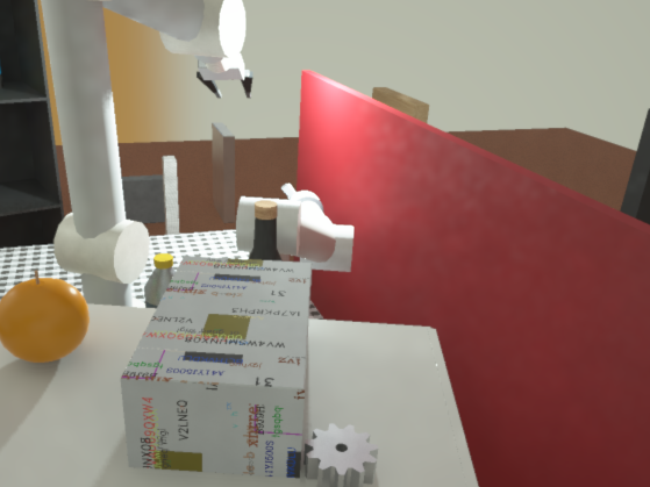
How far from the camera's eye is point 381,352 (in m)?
0.50

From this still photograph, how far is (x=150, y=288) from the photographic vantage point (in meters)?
0.94

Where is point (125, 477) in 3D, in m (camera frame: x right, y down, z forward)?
(-0.119, 0.139, 0.357)

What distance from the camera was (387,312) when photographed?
1.10 m

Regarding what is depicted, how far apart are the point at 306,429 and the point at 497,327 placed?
453mm

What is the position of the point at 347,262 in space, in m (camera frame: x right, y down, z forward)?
(0.037, 0.033, 1.060)

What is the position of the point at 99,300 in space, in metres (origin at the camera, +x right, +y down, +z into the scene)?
(-0.368, 0.093, 0.989)

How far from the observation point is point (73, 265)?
3.164 feet

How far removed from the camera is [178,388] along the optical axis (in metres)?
0.34

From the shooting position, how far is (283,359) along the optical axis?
0.36 m

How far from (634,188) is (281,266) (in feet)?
5.74

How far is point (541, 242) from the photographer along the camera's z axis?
70.6cm

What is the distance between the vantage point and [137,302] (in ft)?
3.55

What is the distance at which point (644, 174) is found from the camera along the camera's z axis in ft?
6.20
